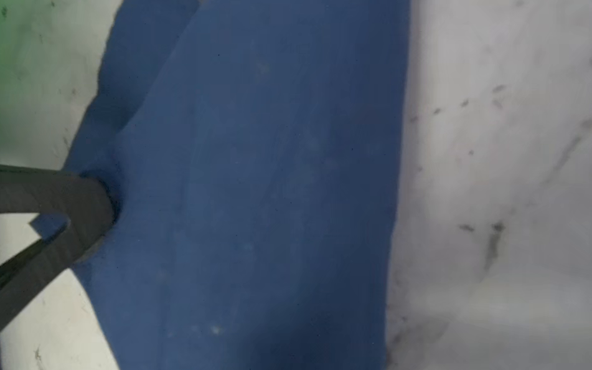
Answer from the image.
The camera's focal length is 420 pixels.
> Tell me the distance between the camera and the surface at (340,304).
The distance from the camera to the surface at (340,304) comes out to 10.8 centimeters.
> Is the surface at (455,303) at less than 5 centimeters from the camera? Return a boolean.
False
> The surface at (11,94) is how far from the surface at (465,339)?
The distance from the surface at (465,339) to the surface at (11,94) is 22.5 centimeters.
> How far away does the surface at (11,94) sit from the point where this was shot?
The surface at (11,94) is at a depth of 19.9 centimeters.
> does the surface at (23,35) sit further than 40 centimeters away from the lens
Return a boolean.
False
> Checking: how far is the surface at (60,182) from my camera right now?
From the viewpoint of this photo, the surface at (60,182) is 11.6 centimeters away.
